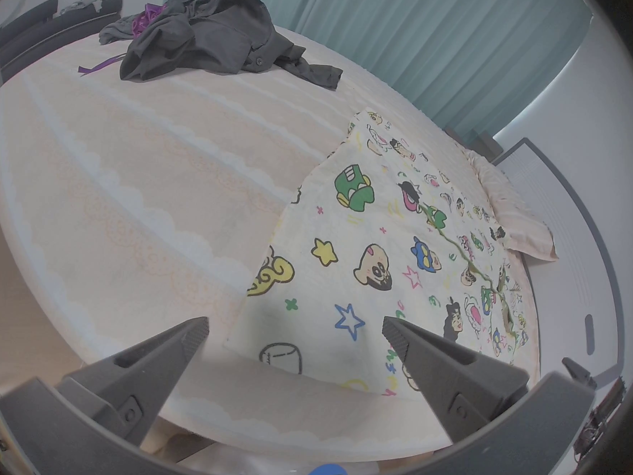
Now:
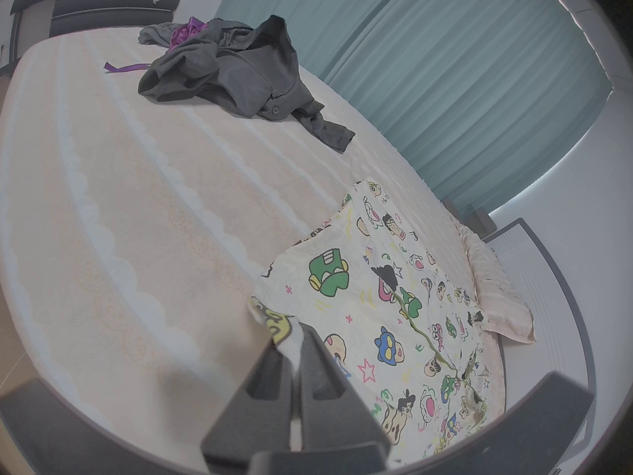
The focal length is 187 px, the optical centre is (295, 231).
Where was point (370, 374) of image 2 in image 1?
[417, 280]
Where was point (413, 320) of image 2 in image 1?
[441, 230]
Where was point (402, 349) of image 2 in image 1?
[438, 258]
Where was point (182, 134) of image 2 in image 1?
[177, 98]
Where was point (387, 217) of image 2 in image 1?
[394, 141]
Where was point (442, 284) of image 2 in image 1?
[460, 200]
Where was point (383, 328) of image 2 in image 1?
[415, 238]
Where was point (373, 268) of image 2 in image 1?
[394, 182]
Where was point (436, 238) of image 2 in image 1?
[445, 162]
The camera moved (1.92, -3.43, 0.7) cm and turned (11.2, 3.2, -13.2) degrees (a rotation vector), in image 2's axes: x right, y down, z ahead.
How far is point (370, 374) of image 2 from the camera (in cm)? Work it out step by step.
Same point in image 1: (417, 280)
Lens distortion: too large to triangulate
Depth ≈ 14.5 cm
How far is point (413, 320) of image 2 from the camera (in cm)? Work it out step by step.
Same point in image 1: (441, 230)
Lens distortion: too large to triangulate
Depth ≈ 21.3 cm
